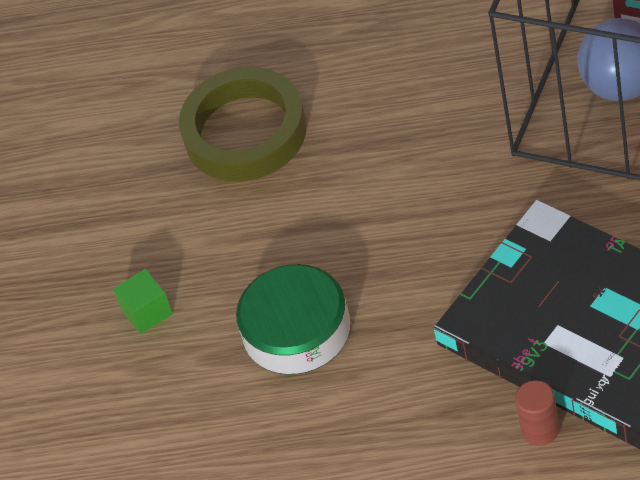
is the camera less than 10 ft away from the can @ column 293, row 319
yes

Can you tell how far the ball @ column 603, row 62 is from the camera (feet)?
~6.4 ft

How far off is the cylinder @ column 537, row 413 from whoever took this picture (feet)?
~5.9 ft

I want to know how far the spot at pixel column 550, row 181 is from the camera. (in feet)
~6.5 ft

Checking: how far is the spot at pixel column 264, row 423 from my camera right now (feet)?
~6.2 ft

